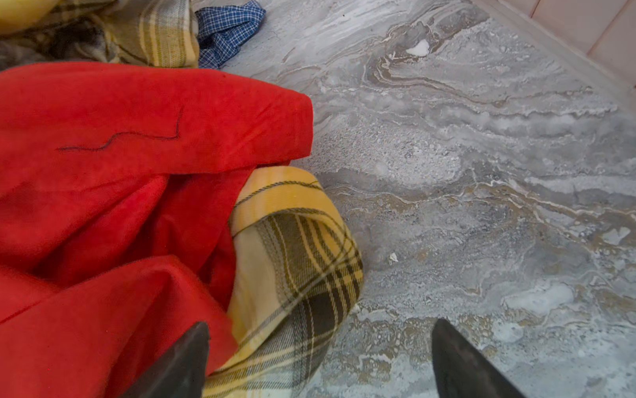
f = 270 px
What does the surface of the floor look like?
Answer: It has swirling, marble-like streaks in grey, white and brown.
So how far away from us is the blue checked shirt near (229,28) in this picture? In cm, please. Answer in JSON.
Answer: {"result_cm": 32.5}
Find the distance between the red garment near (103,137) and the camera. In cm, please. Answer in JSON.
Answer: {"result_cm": 11.9}
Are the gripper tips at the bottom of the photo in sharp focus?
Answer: No, they're blurry
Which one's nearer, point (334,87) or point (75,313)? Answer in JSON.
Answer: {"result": "point (75,313)"}
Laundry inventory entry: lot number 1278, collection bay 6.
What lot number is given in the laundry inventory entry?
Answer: The lot number given is 1278.
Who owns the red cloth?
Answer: The photo can't show who owns the red cloth.
